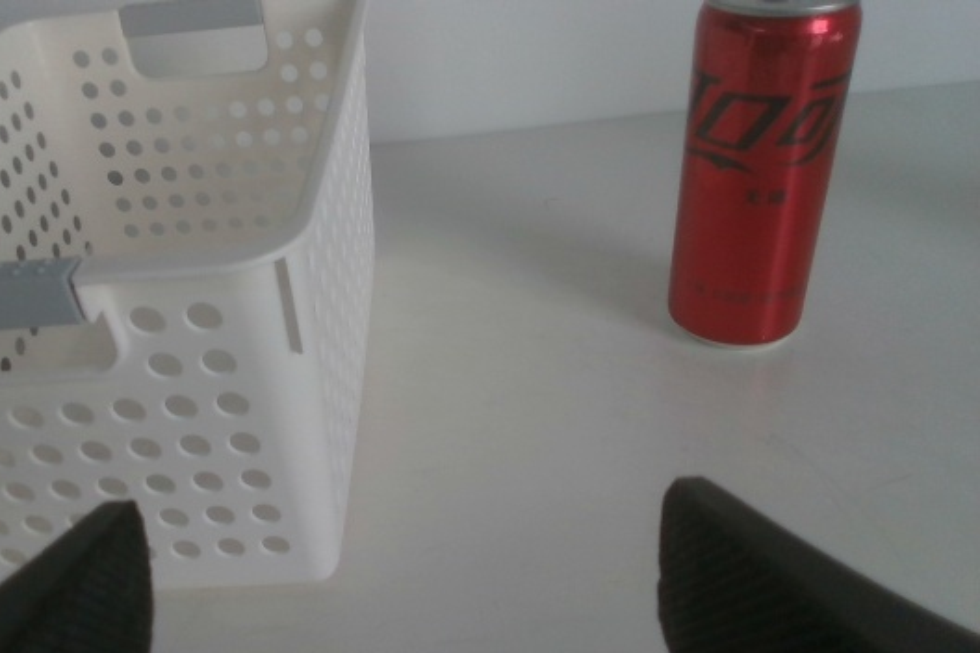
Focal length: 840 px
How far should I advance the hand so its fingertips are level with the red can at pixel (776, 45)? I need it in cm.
Approx. 19.8 centimeters.

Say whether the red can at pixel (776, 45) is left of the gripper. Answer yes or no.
No.

